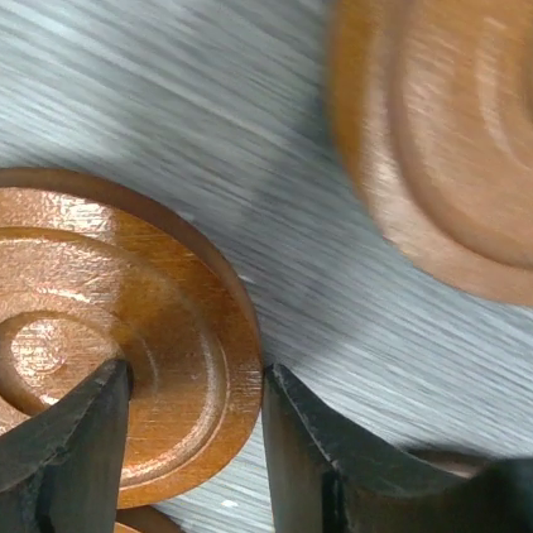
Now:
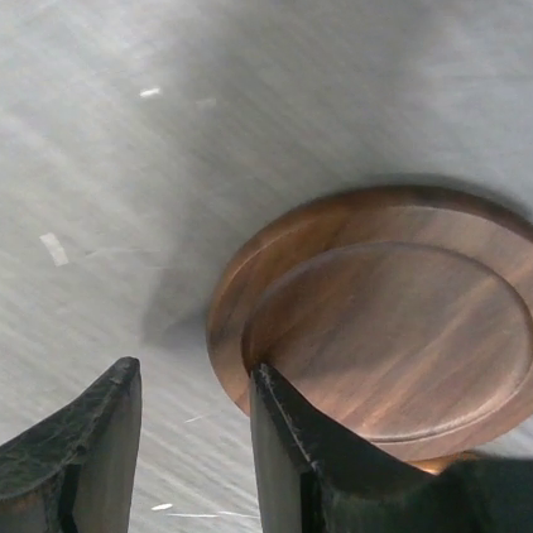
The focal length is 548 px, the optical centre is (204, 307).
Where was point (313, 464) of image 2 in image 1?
on the gripper
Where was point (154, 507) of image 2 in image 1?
out of view
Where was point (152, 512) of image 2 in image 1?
out of view
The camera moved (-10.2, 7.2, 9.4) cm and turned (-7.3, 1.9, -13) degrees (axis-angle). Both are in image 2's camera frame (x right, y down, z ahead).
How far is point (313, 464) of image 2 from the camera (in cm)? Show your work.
In image 1: it moves with the camera, so can't triangulate
Estimated depth ≈ 7.8 cm
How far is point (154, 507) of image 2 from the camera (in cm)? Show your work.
In image 1: out of view, so can't triangulate
Estimated depth ≈ 22.1 cm
